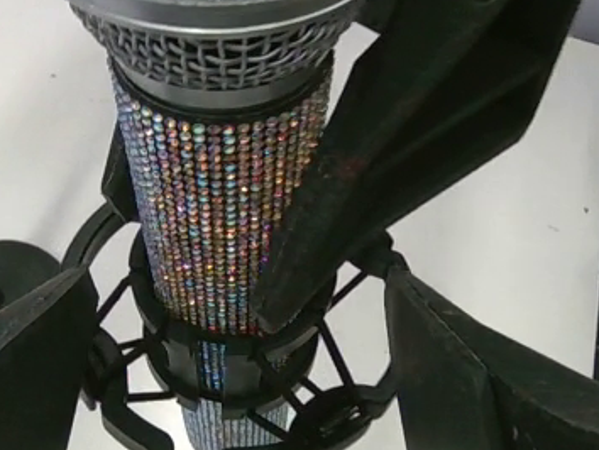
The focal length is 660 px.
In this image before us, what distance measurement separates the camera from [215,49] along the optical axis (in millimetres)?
91

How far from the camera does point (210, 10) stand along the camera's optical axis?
0.275ft

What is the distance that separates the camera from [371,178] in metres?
0.131

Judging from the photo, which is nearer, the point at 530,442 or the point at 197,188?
the point at 530,442

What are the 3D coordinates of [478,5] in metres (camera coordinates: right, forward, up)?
(0.027, 0.102, 0.034)

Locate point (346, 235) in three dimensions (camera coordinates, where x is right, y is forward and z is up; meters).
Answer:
(0.010, 0.140, -0.002)

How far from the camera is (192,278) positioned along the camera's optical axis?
0.143 meters

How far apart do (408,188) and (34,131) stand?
0.492 metres

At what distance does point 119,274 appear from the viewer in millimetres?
502

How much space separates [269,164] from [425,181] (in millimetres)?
47

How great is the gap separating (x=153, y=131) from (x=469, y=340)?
62 millimetres

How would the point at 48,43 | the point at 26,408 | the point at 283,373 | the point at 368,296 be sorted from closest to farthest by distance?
the point at 26,408 < the point at 283,373 < the point at 368,296 < the point at 48,43

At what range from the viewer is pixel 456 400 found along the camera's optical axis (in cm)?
9.9

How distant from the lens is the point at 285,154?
118mm

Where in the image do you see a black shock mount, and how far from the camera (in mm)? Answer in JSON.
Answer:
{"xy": [229, 386], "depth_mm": 169}

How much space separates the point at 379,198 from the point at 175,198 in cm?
4.6

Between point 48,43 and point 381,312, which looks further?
point 48,43

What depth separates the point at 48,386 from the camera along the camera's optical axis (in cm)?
12.0
